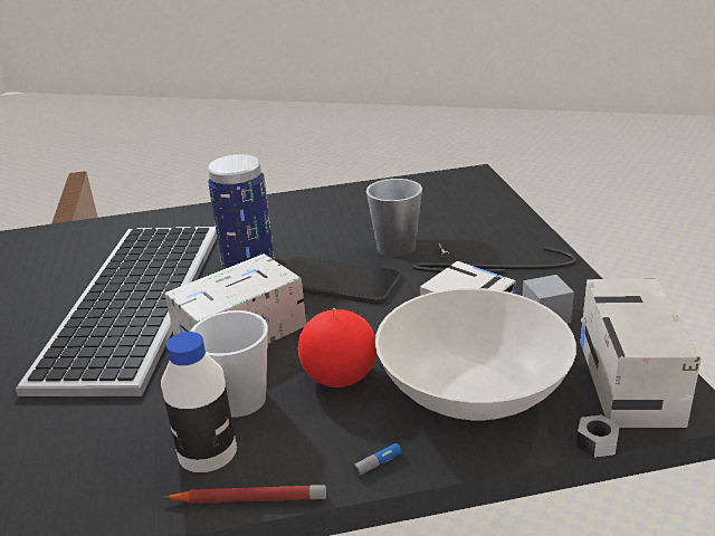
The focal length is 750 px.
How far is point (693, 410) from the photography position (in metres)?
0.688

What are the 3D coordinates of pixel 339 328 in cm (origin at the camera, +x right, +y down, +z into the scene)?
(-1.8, 5.8, 71.0)

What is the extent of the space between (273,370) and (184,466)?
152 millimetres

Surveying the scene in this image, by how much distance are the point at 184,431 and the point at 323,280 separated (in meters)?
0.324

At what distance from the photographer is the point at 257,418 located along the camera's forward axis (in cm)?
71.0

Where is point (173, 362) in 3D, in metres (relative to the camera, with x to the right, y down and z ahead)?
(-0.150, 0.077, 0.610)

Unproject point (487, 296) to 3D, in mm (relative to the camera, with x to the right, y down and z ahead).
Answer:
(134, 29, 779)

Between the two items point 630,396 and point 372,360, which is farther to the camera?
point 372,360

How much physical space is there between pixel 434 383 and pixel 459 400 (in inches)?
4.17

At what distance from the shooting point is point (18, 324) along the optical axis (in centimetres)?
87.9

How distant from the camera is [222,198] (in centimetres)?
88.7

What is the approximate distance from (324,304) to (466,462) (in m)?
0.297

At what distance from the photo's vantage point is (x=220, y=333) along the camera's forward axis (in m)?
0.730

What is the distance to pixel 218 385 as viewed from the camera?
2.047 ft

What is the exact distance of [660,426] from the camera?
66.8 centimetres

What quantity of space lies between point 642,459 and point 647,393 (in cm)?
5.7

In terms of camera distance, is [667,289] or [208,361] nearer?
[208,361]

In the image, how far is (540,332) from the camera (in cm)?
74.5

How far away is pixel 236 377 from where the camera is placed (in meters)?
0.683

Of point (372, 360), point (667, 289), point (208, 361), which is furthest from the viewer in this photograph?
point (667, 289)

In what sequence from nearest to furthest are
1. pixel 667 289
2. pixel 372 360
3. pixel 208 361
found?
pixel 208 361 < pixel 372 360 < pixel 667 289

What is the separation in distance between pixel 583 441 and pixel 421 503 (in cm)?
14.9
